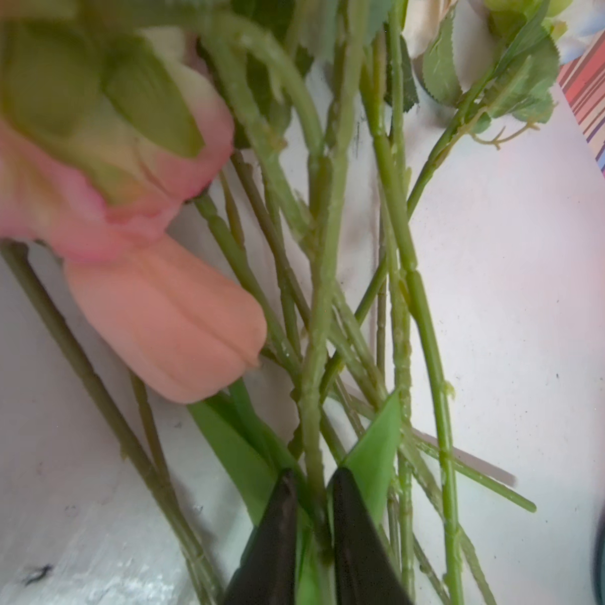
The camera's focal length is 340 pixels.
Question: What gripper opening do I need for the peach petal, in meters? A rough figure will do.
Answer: 0.04 metres

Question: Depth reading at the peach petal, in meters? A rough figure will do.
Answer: 0.08 metres

